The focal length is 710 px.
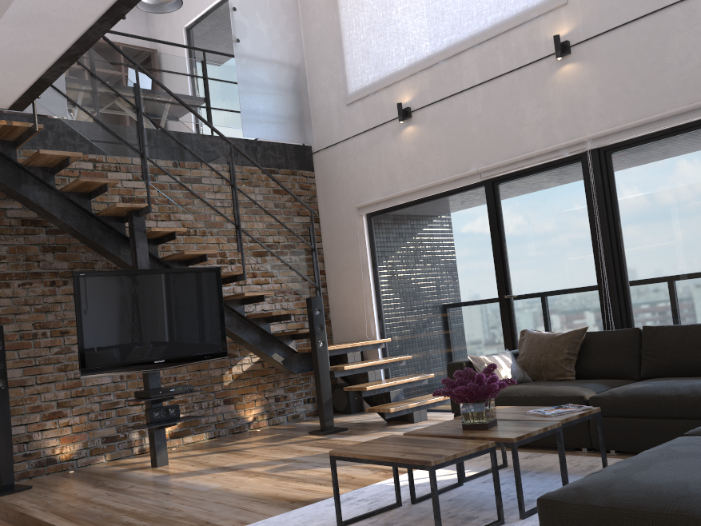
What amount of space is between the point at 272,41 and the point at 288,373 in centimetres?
357

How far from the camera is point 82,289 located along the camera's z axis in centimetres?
507

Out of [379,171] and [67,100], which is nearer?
[67,100]

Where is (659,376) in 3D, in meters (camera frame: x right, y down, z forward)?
(1.98, 0.73, 4.51)

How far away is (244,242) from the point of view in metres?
6.03

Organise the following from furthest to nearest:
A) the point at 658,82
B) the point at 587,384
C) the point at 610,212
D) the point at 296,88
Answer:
the point at 296,88
the point at 610,212
the point at 658,82
the point at 587,384

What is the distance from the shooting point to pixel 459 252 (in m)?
6.51

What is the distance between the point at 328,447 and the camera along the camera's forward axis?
5443 mm

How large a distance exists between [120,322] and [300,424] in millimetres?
2381

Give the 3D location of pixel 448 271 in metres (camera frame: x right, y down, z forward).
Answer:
(0.91, 0.08, 6.61)

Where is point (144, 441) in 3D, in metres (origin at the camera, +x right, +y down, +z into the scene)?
(-1.81, 1.57, 6.20)

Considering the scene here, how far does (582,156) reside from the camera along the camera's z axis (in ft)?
18.2

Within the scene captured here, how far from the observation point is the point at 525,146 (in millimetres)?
5874

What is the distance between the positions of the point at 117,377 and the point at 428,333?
2.86m

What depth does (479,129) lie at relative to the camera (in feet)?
20.4

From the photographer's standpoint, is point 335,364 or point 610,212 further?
point 335,364

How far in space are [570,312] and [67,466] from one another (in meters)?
4.26

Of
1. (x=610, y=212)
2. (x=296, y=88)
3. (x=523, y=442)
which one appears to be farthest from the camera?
(x=296, y=88)

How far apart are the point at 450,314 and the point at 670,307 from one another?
6.73 feet

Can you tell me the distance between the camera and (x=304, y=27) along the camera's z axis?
7.99m

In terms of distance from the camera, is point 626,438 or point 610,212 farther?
point 610,212

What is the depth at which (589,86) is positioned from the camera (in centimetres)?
544

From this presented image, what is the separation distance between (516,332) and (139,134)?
3494mm
